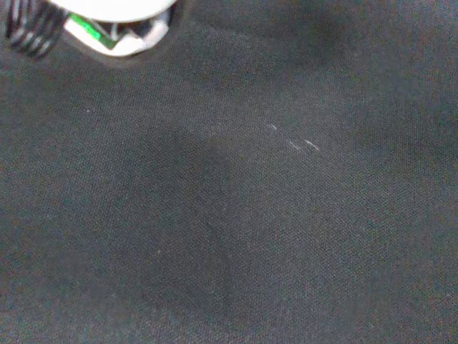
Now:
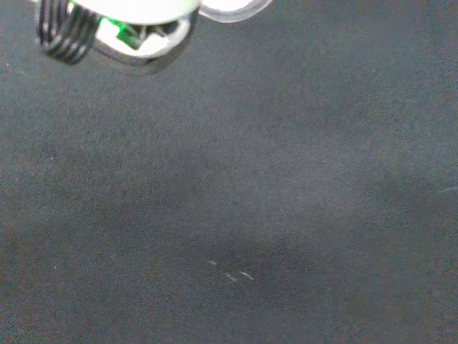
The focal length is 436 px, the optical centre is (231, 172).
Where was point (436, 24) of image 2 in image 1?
out of view
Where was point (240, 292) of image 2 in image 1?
[298, 163]
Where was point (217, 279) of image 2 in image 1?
[273, 146]
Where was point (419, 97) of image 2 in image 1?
out of view
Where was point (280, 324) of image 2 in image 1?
[341, 200]
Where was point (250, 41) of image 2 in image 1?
out of view
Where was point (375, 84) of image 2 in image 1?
out of view
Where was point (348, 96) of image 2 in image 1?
out of view
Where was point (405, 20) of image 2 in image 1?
out of view
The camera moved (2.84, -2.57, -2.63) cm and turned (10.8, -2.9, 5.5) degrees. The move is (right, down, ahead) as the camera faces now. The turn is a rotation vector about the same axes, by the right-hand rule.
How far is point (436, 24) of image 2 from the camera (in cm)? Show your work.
In image 1: out of view, so can't triangulate
Estimated depth ~ 26.1 cm
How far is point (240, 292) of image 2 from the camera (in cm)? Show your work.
In image 1: (298, 163)
Lens distortion: small
Without the rotation = (298, 163) rotated by (-10.8, 2.9, -5.5) degrees = (325, 238)
Parallax in x = 325 - 240 = 85 px
Pixels from centre = 325 - 231 = 94 px
Depth = (focal length * move right - pixels from centre * move ahead) / parallax = (436 * 2.84 - 94 * (-2.63)) / 85 = (1238.24 - (-247.22)) / 85 = 1485.46 / 85 = 17.5 cm
